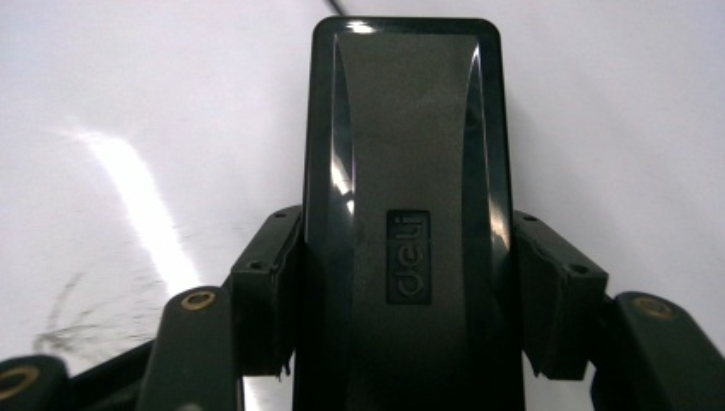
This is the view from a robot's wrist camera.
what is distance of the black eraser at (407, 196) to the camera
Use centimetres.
~7.6 cm.
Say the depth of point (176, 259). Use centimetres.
~11.3 cm.
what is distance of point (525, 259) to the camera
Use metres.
~0.073 m.
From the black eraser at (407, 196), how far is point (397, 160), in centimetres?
~0.8 cm.
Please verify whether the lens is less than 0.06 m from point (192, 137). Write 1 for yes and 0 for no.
0
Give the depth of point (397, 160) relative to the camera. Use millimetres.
~78 mm.
